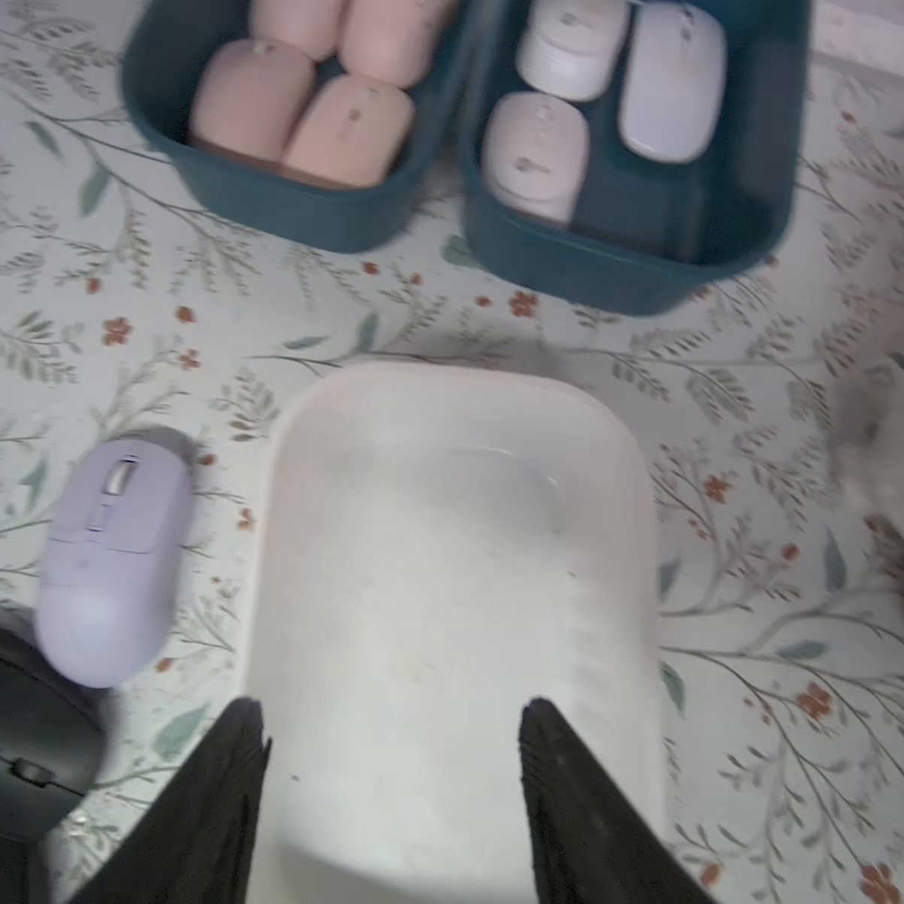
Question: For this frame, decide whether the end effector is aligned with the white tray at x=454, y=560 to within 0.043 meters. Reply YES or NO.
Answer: NO.

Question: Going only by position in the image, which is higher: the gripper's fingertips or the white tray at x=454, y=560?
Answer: The white tray at x=454, y=560.

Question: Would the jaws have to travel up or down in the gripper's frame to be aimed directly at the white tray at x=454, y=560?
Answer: Down.

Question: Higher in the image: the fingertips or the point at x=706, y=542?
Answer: The point at x=706, y=542.

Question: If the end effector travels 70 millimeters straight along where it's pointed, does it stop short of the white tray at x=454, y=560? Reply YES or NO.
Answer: YES.

